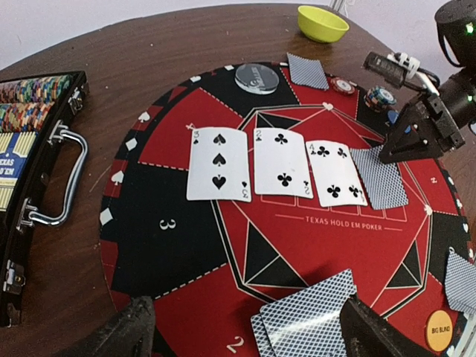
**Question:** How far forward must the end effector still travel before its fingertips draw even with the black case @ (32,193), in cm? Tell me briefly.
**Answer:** Around 9cm to go.

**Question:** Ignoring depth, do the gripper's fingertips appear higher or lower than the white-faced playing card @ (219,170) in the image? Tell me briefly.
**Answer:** In the image, the gripper's fingertips appear lower than the white-faced playing card @ (219,170).

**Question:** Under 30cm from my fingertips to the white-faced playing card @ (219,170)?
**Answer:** Yes

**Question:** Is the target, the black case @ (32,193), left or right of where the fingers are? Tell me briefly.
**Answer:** Hmm, left.

